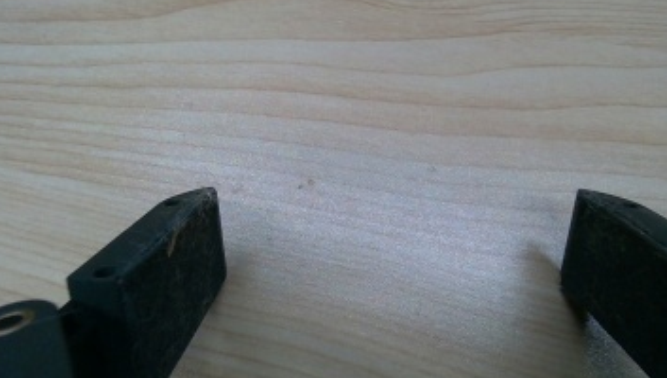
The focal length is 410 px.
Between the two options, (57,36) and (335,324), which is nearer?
(335,324)

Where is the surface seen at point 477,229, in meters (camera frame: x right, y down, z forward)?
(0.039, 0.011, 0.107)

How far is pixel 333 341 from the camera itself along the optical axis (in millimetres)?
98

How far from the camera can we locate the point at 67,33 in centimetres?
14.2

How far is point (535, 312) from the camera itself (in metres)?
0.098

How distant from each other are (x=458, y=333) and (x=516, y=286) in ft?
0.065

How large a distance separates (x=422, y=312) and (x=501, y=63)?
0.277 ft

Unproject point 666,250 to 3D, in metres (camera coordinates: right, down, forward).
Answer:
(0.053, 0.010, 0.062)

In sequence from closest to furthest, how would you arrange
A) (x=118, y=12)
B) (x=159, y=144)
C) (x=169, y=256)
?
(x=169, y=256) < (x=159, y=144) < (x=118, y=12)

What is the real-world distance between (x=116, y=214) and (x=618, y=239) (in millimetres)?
119

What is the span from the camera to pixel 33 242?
112 mm

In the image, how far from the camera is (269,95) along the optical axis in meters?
0.129

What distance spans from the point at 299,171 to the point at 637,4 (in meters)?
0.134

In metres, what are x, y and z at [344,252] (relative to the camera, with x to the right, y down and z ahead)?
(0.003, 0.016, 0.107)

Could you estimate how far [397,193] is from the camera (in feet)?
0.370

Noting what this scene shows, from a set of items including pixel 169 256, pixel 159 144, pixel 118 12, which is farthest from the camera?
pixel 118 12

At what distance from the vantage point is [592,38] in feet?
0.438

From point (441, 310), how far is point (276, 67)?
8.9 cm

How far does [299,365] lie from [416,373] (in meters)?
0.027

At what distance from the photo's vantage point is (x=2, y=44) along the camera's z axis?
0.141m

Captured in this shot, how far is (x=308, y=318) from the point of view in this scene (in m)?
0.100

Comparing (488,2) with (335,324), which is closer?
(335,324)
